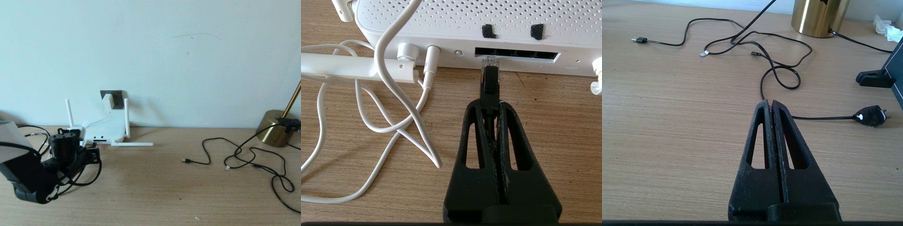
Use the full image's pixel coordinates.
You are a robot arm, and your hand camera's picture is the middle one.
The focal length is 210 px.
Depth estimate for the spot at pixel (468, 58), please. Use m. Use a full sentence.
The estimated depth of the spot at pixel (468, 58) from the camera is 0.138 m.
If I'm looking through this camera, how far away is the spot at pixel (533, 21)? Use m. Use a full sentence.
Seen from the camera, the spot at pixel (533, 21) lies at a depth of 0.119 m.
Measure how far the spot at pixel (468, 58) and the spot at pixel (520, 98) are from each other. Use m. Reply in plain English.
Straight-line distance, the spot at pixel (468, 58) to the spot at pixel (520, 98): 0.046 m.
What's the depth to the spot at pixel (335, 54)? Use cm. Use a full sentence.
The z-distance from the camera to the spot at pixel (335, 54) is 16.3 cm.
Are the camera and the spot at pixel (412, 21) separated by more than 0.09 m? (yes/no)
Yes
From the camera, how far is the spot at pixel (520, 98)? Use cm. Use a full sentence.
In this image, the depth of the spot at pixel (520, 98) is roughly 14.2 cm.
